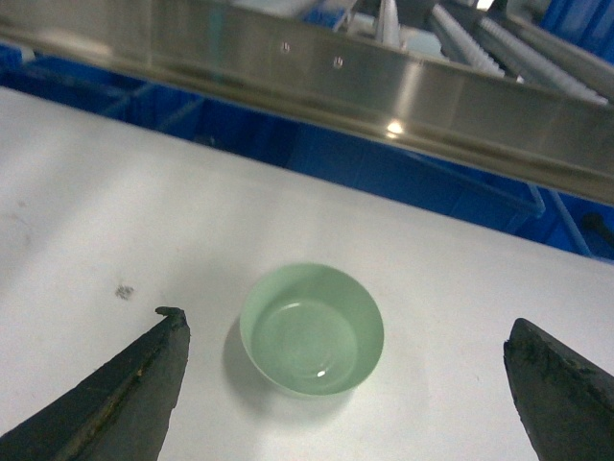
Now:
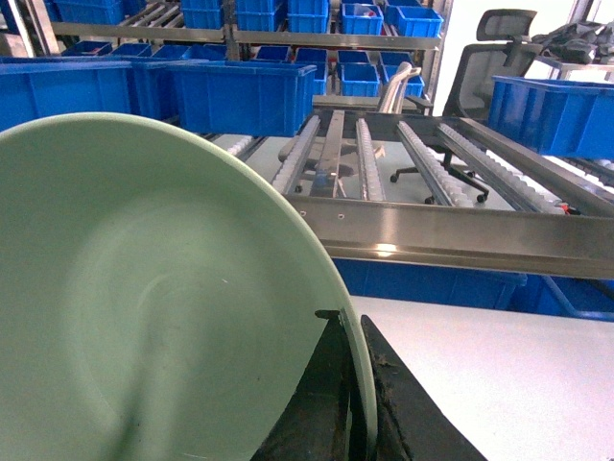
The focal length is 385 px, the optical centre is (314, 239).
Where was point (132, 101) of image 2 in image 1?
out of view
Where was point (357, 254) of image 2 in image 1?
[349, 126]
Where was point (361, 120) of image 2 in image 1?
out of view
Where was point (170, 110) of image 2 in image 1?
out of view
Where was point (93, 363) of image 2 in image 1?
out of view
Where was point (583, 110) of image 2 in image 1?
out of view
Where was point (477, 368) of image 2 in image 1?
[471, 295]
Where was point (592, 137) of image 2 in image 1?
out of view
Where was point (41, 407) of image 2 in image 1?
out of view
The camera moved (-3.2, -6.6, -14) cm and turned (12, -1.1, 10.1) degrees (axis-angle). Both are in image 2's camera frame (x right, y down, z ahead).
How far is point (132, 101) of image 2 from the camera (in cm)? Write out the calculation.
In image 1: out of view, so can't triangulate
Depth ≈ 95.9 cm
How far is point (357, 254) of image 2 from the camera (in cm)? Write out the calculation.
In image 1: (349, 126)
Lens distortion: small
Corrected for the turn = (349, 126) rotated by (-12, 1.1, -10.1) degrees = (342, 204)
Parallax in y = 204 − 254 = -50 px
Pixels from centre = 204 − 239 = -35 px
Depth = (focal length × move down − pixels from centre × move ahead) ÷ parallax = (385 × (-6.6) − (-35) × (-14)) ÷ (-50) = (-2541 − 490) ÷ (-50) = -3031 ÷ (-50) = 60.6 cm
